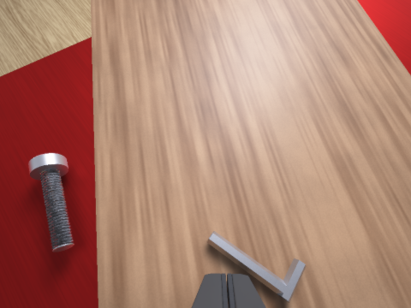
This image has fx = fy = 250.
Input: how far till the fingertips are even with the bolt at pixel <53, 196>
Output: 0.5 in along the approach axis.
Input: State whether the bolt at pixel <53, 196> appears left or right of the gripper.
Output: Should be left.
